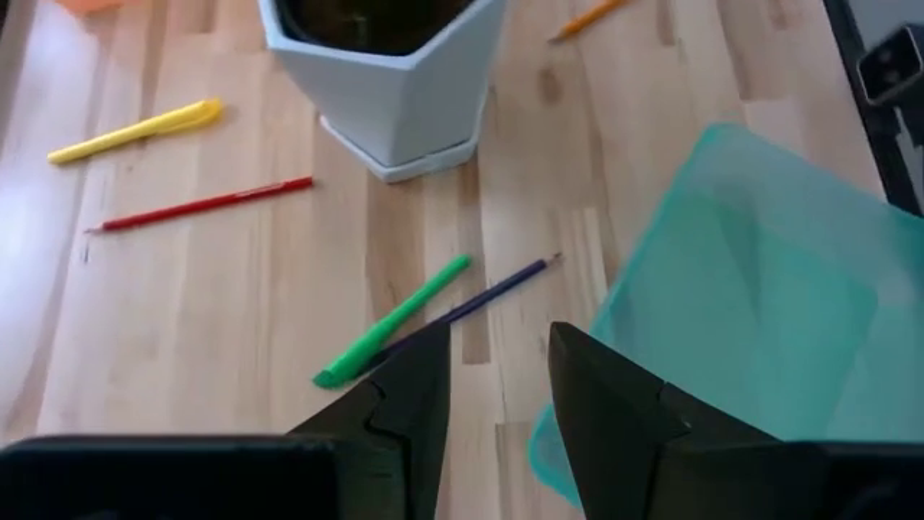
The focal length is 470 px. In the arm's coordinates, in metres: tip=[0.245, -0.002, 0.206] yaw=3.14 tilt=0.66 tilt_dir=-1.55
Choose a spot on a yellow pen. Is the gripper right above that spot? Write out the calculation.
Yellow pen: at (134, 130)
Spot straight below the gripper: (487, 391)
Offset right in the picture: about -0.278 m
Offset up in the picture: about 0.200 m
Picture right, in the arm's axes = (cos(yaw), sin(yaw)) = (cos(3.14), sin(3.14)) = (-1.000, 0.002)
Picture up, in the arm's axes = (-sin(yaw), cos(yaw)) = (-0.002, -1.000)
Move = offset right * picture right + offset up * picture up = -0.278 * (-1.000, 0.002) + 0.200 * (-0.002, -1.000) = (0.278, -0.201) m
Goal = tip + move = (0.245, -0.002) + (0.278, -0.201) = (0.523, -0.203) m
Length of the move = sqrt(0.278^2 + (-0.201)^2) = 0.343 m
Lined up (within 0.02 m)? 0.343 >= 0.02, so no
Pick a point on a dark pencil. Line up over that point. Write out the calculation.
Dark pencil: at (484, 295)
Spot straight below the gripper: (487, 391)
Offset right in the picture: about -0.001 m
Offset up in the picture: about 0.066 m
Picture right, in the arm's axes = (cos(yaw), sin(yaw)) = (cos(3.14), sin(3.14)) = (-1.000, 0.002)
Picture up, in the arm's axes = (-sin(yaw), cos(yaw)) = (-0.002, -1.000)
Move = offset right * picture right + offset up * picture up = -0.001 * (-1.000, 0.002) + 0.066 * (-0.002, -1.000) = (0.001, -0.066) m
Goal = tip + move = (0.245, -0.002) + (0.001, -0.066) = (0.246, -0.068) m
Length of the move = sqrt(0.001^2 + (-0.066)^2) = 0.066 m
Already lined up (within 0.02 m)? 0.066 >= 0.02, so no
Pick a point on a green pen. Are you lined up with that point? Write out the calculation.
Green pen: at (393, 321)
Spot straight below the gripper: (487, 391)
Offset right in the picture: about -0.065 m
Offset up in the picture: about 0.047 m
Picture right, in the arm's axes = (cos(yaw), sin(yaw)) = (cos(3.14), sin(3.14)) = (-1.000, 0.002)
Picture up, in the arm's axes = (-sin(yaw), cos(yaw)) = (-0.002, -1.000)
Move = offset right * picture right + offset up * picture up = -0.065 * (-1.000, 0.002) + 0.047 * (-0.002, -1.000) = (0.065, -0.047) m
Goal = tip + move = (0.245, -0.002) + (0.065, -0.047) = (0.310, -0.049) m
Length of the move = sqrt(0.065^2 + (-0.047)^2) = 0.080 m
Lined up (within 0.02 m)? 0.080 >= 0.02, so no
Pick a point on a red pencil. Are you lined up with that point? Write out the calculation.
Red pencil: at (201, 204)
Spot straight below the gripper: (487, 391)
Offset right in the picture: about -0.216 m
Offset up in the picture: about 0.137 m
Picture right, in the arm's axes = (cos(yaw), sin(yaw)) = (cos(3.14), sin(3.14)) = (-1.000, 0.002)
Picture up, in the arm's axes = (-sin(yaw), cos(yaw)) = (-0.002, -1.000)
Move = offset right * picture right + offset up * picture up = -0.216 * (-1.000, 0.002) + 0.137 * (-0.002, -1.000) = (0.216, -0.137) m
Goal = tip + move = (0.245, -0.002) + (0.216, -0.137) = (0.461, -0.139) m
Length of the move = sqrt(0.216^2 + (-0.137)^2) = 0.256 m
Lined up (within 0.02 m)? 0.256 >= 0.02, so no
